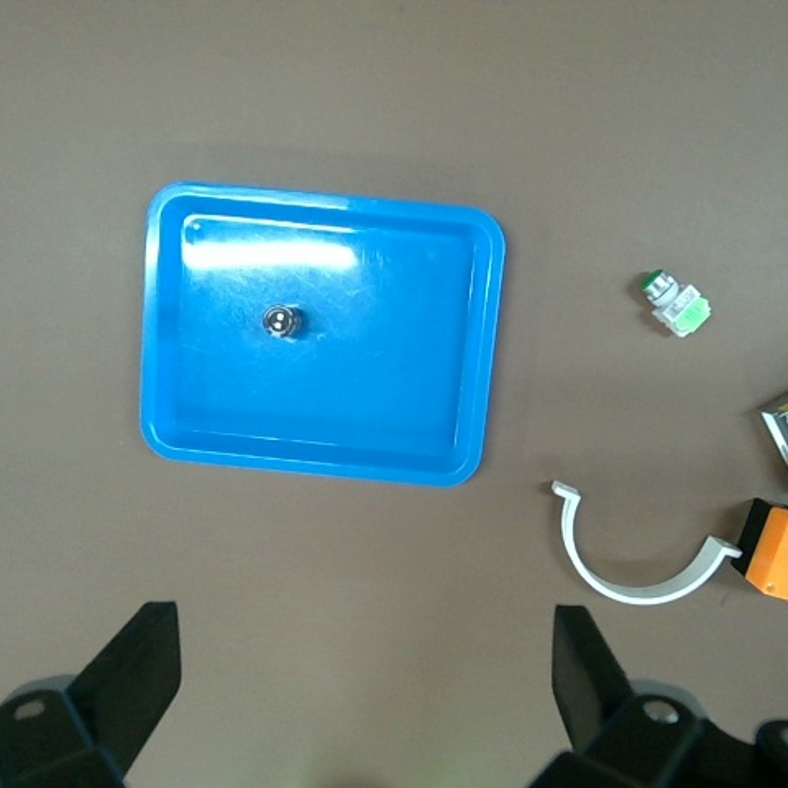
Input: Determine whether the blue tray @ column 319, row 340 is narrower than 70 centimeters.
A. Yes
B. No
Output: A
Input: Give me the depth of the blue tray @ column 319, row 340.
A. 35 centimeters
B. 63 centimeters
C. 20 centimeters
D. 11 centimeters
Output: B
